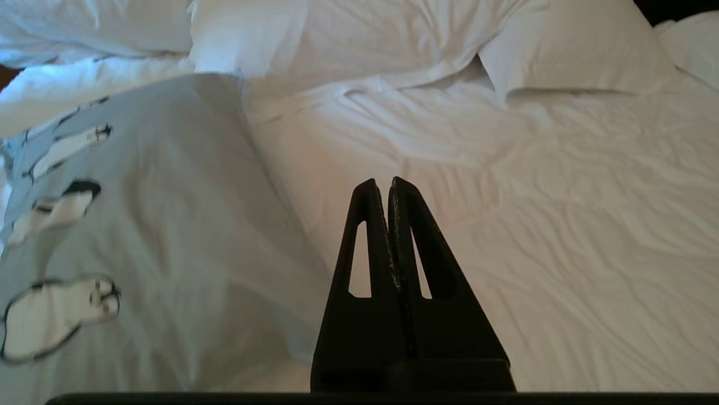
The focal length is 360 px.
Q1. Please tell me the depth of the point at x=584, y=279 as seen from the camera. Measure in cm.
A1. 47.4 cm

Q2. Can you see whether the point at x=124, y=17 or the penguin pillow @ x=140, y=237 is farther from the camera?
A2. the point at x=124, y=17

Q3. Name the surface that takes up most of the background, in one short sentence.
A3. It is a bed with a wrinkled white sheet.

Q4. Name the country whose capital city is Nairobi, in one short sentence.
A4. Nairobi is the capital of Kenya.

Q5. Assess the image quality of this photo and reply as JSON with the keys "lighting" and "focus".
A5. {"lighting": "dim and uneven, with a warm tint on the right and a cooler tint on the left", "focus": "slightly soft"}

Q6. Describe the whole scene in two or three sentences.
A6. A black gripper with its two fingers together points out over a bed with rumpled white bedding. A grey pillow printed with black and white animal figures lies on the left, and white pillows are along the top of the view.

